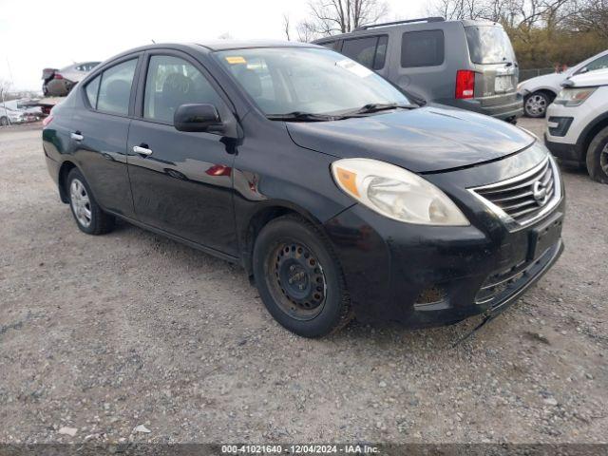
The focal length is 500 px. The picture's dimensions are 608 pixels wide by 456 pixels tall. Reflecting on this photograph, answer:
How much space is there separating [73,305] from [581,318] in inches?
129

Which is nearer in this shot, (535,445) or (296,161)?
(535,445)

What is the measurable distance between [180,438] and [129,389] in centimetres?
49

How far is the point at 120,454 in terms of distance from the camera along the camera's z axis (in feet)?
7.03

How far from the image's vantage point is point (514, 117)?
7191 millimetres

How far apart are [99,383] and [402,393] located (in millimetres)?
1552

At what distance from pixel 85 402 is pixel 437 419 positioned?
1.69 meters

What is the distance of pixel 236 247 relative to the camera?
3.14 metres

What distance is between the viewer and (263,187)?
277 cm

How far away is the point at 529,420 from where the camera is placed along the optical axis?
7.18 ft

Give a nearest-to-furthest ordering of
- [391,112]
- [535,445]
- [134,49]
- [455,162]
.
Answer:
1. [535,445]
2. [455,162]
3. [391,112]
4. [134,49]

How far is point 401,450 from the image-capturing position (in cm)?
208

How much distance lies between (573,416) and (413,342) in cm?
85

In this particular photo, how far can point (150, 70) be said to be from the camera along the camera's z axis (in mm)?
3742

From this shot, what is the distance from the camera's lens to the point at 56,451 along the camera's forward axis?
2.17 meters

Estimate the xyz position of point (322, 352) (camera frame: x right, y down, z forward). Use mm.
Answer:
(102, 687, 2748)

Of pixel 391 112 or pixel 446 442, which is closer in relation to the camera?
pixel 446 442

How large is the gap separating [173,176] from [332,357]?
5.33 feet

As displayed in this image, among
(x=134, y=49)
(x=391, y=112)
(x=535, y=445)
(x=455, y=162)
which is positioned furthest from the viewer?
(x=134, y=49)

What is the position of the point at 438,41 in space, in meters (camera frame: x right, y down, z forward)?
(1.87, -2.60, 6.96)

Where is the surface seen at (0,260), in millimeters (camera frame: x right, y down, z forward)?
(-2666, 288, 4387)

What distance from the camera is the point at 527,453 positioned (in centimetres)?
202

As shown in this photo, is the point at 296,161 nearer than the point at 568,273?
Yes
